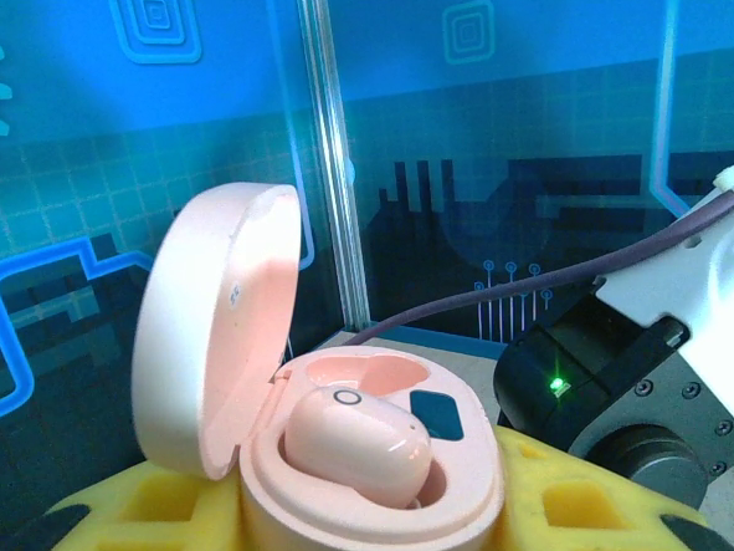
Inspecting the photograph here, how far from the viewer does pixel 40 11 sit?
498 mm

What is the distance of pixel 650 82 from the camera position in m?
0.576

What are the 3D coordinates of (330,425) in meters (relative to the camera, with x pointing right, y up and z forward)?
(-0.005, -0.022, 0.070)

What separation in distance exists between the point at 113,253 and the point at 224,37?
338 millimetres

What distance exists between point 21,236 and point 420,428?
56.7 centimetres

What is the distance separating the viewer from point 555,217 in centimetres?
69.1

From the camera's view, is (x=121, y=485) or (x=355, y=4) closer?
(x=121, y=485)

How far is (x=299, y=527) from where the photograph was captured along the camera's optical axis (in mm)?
63

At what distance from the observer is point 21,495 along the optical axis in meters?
0.516

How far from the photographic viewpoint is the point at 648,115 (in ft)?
1.926

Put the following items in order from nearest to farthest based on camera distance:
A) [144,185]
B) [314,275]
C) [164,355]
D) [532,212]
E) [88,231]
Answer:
[164,355] < [88,231] < [144,185] < [532,212] < [314,275]

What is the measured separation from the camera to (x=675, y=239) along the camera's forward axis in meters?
0.184

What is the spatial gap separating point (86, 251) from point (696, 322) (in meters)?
0.588

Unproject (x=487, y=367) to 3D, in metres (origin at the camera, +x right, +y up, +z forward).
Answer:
(0.182, -0.139, 0.729)

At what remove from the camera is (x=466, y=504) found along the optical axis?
0.066 metres

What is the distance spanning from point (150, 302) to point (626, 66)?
26.58 inches
